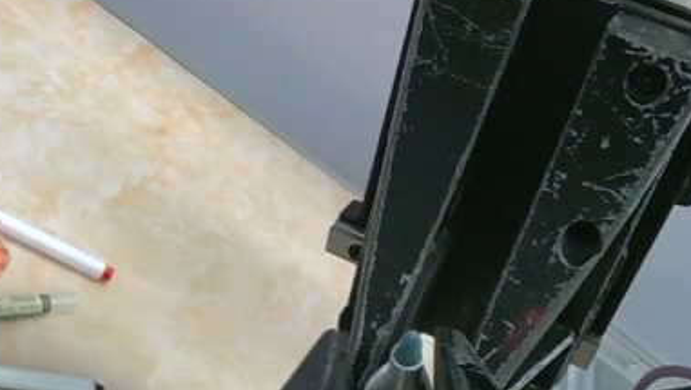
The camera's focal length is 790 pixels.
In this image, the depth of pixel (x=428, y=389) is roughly 15 cm.
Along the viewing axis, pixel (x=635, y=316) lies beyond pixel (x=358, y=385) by 53 cm.
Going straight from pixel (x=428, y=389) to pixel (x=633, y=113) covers 6 cm.
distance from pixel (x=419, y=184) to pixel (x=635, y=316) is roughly 59 cm
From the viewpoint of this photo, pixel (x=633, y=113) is 15 cm away.
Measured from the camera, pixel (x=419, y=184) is 16 cm away.
